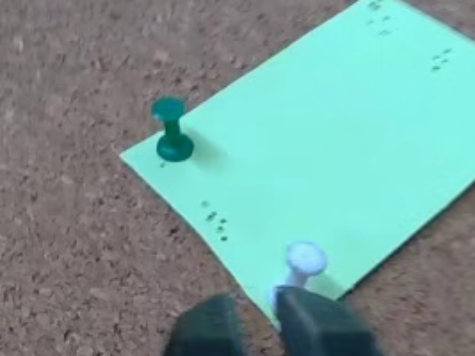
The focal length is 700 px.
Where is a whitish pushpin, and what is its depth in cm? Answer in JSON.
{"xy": [308, 262], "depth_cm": 12.1}
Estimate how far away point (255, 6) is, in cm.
16.7
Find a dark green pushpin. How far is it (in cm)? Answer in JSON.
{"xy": [173, 146], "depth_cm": 14.5}
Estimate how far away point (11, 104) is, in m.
0.16
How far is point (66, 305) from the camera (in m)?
0.13
